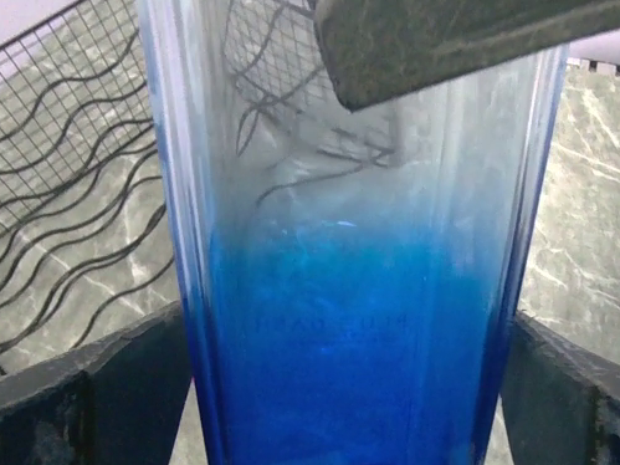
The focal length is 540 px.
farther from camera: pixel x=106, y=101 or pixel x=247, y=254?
pixel x=106, y=101

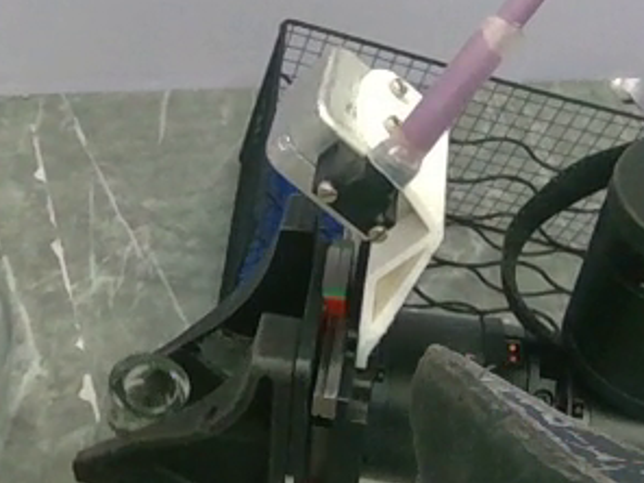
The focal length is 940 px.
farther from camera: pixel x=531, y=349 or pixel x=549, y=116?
pixel x=549, y=116

